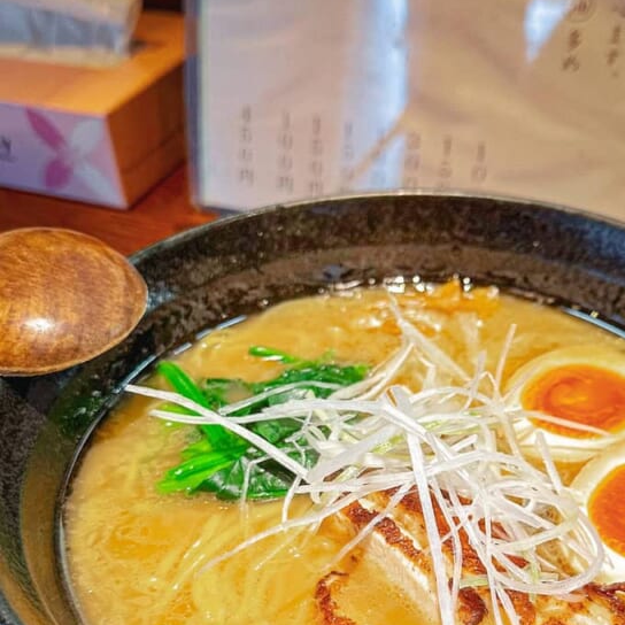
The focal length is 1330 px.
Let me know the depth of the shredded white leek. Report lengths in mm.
388 millimetres.
